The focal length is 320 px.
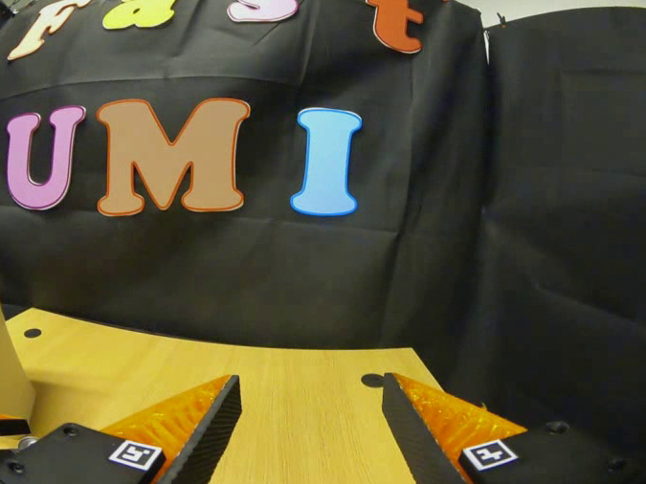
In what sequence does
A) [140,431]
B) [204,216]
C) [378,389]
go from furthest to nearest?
[204,216]
[378,389]
[140,431]

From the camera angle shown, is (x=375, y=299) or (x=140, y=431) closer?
(x=140, y=431)

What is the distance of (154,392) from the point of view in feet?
1.28

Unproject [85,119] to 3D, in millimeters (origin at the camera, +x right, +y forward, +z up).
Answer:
(-512, 498, 324)

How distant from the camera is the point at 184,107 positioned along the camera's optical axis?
553 millimetres

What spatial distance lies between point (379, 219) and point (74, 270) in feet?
2.33

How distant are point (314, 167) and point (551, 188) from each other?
0.57m

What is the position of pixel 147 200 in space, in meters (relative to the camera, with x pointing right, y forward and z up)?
(-0.349, 0.563, 0.103)

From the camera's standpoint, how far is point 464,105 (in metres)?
0.73

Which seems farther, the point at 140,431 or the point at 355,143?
the point at 355,143

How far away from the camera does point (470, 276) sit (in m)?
0.79

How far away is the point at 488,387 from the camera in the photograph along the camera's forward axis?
0.69 meters

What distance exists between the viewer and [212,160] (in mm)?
583

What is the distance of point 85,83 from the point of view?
48.6 cm

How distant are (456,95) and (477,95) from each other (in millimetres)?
86

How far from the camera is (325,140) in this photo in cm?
63.8

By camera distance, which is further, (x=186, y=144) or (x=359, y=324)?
(x=359, y=324)

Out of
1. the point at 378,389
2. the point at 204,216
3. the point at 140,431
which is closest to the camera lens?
the point at 140,431

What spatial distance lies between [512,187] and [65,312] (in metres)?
1.19

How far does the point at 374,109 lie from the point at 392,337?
0.63 m

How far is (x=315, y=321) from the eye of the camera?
69.6cm

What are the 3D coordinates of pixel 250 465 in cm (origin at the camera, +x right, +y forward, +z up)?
(-8.6, 28.4, -30.6)

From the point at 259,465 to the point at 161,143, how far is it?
647 mm
